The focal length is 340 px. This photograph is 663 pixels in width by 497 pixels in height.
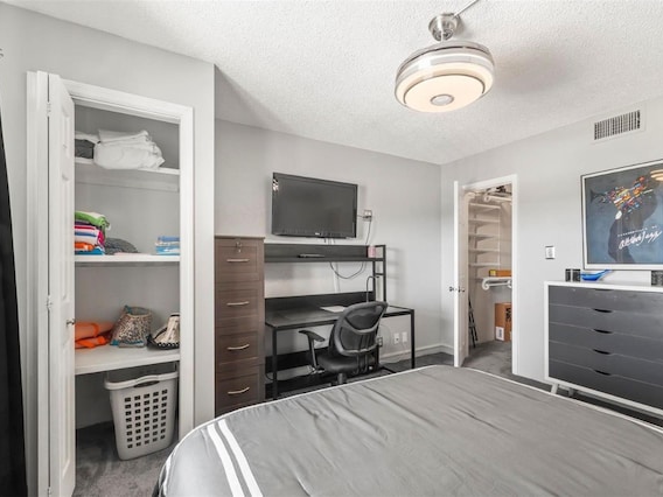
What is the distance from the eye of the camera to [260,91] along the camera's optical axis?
8.39 ft

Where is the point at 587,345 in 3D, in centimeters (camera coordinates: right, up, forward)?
(200, -76, 261)

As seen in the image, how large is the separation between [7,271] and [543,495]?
2034mm

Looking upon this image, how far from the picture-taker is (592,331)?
2587 mm

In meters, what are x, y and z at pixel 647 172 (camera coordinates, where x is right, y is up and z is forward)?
(2.47, 0.60, 2.62)

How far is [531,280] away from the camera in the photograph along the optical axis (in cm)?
340

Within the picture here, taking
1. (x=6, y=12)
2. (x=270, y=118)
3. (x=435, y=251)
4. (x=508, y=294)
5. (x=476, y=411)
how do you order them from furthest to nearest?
(x=508, y=294) > (x=435, y=251) > (x=270, y=118) > (x=6, y=12) > (x=476, y=411)

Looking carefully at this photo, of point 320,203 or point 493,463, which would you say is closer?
point 493,463

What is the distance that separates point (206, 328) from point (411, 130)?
258 cm

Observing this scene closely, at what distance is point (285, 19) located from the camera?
176 centimetres

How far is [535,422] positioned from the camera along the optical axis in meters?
1.24

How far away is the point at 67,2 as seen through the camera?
1.68m

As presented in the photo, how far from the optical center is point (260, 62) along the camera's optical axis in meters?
2.16

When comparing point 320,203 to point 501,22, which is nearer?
point 501,22

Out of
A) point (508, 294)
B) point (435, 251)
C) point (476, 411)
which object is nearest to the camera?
point (476, 411)

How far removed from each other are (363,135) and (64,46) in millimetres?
2427

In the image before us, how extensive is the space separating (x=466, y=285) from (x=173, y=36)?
11.2 feet

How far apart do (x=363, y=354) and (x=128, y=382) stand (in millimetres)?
1606

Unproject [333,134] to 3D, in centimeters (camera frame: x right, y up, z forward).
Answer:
(2, 117, 346)

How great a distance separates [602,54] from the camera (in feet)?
6.67

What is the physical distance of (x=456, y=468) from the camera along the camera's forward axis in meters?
0.99

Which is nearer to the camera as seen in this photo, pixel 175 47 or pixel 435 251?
pixel 175 47

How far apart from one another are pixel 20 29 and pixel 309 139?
7.52 ft
